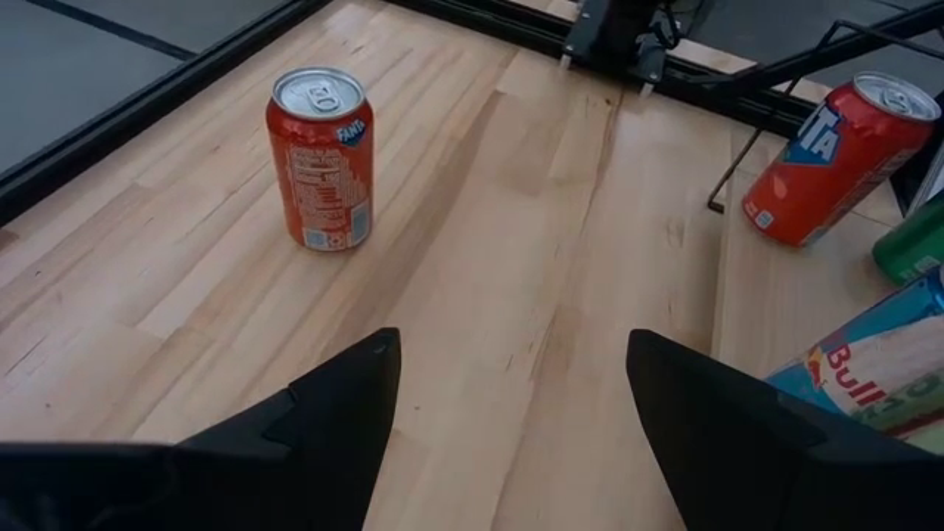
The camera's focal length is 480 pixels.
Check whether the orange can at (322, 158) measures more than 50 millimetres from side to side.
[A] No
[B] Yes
B

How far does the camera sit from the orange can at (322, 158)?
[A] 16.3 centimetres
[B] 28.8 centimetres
B

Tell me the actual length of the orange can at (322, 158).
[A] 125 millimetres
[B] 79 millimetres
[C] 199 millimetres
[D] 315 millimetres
A

